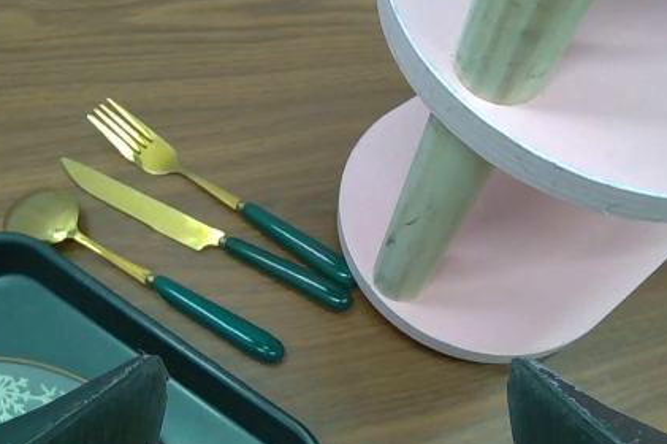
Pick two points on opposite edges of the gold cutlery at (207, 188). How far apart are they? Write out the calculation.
True span ~ 19.8 cm
Edge pixels: (93, 111), (350, 286)
Span in the image = sqrt((350 - 93)**2 + (286 - 111)**2) = 311 px
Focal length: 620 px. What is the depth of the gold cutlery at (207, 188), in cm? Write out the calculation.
Distance = focal length * true span / span in the image = 620 * 19.8 / 311 = 39.5 cm
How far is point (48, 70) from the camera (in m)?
0.403
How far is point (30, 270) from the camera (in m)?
0.333
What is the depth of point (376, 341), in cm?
35.3
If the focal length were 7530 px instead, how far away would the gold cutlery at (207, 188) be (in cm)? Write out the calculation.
Distance = focal length * true span / span in the image = 7530 * 19.8 / 311 = 479.4 cm
